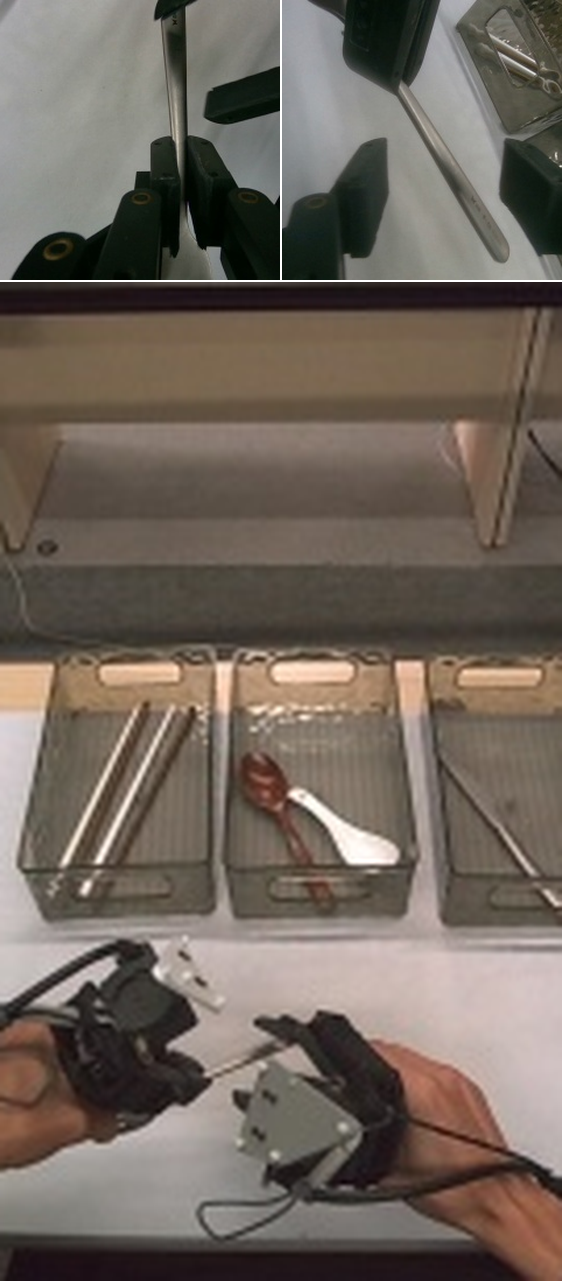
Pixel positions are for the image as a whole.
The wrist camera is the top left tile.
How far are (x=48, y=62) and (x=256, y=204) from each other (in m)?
0.166

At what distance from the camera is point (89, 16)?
0.184 meters

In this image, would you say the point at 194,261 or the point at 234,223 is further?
the point at 194,261

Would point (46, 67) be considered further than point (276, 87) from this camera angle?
Yes

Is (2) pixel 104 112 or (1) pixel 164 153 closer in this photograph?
(1) pixel 164 153

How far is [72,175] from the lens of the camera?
0.568 feet

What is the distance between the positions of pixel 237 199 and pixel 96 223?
0.123 metres

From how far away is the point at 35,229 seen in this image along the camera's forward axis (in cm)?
17.0

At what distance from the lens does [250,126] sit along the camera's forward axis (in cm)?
17.6

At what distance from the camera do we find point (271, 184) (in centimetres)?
17.1

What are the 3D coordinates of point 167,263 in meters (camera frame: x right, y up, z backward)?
(0.009, -0.040, -0.082)

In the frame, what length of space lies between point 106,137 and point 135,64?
55mm

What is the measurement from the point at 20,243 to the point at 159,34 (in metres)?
0.171

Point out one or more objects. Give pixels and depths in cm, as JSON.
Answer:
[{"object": "metal utensil", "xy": [175, 88], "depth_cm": 9.1}]

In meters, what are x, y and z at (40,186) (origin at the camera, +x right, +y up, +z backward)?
(-0.066, -0.031, -0.173)

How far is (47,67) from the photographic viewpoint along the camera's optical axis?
0.593ft

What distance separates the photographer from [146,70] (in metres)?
0.180

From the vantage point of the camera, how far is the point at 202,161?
7.9 cm
